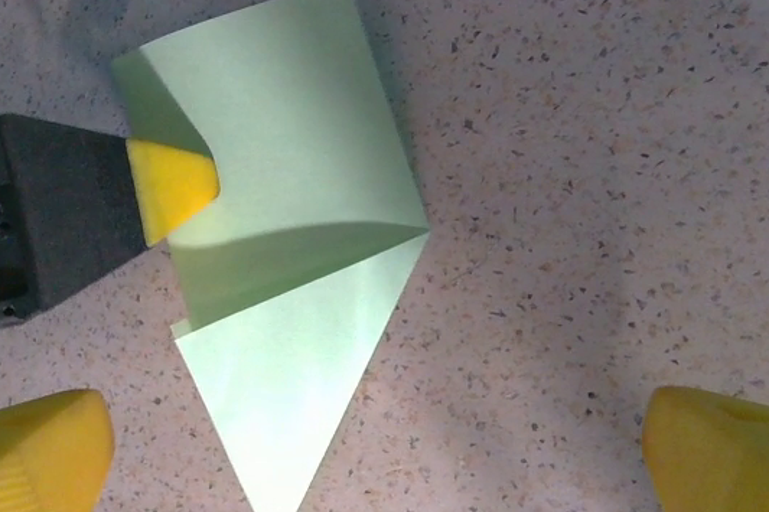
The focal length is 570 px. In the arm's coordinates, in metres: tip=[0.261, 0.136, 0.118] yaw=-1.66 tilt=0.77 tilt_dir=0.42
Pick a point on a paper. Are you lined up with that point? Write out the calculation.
Paper: pixel (296, 264)
Spot straight below the gripper: (512, 366)
Error right in the picture ~ -0.077 m
Error up in the picture ~ 0.036 m
Picture right, in the arm's axes = (cos(yaw), sin(yaw)) = (cos(-1.66), sin(-1.66)) = (-0.089, -0.996)
Picture up, in the arm's axes = (-sin(yaw), cos(yaw)) = (0.996, -0.089)
Move = error right * picture right + error up * picture up = -0.077 * (-0.089, -0.996) + 0.036 * (0.996, -0.089) = (0.043, 0.073) m
Target = tip + move = (0.261, 0.136) + (0.043, 0.073) = (0.304, 0.209) m
Distance to move = sqrt(0.043**2 + 0.073**2) = 0.085 m
Lined up (within 0.02 m)? 0.085 >= 0.02, so no
